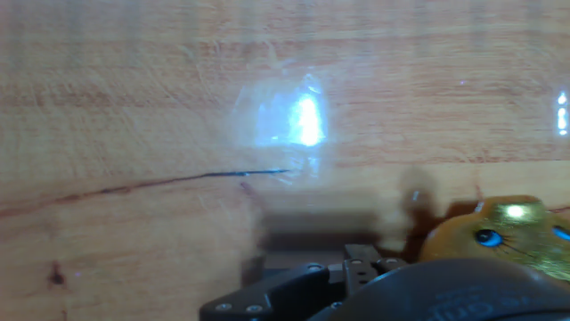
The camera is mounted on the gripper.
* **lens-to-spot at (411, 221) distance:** 12.6 inches.
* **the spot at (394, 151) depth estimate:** 12.6 inches.
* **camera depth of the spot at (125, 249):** 12.4 inches.
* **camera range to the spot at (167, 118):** 12.5 inches.
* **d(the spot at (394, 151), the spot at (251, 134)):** 4.5 inches.
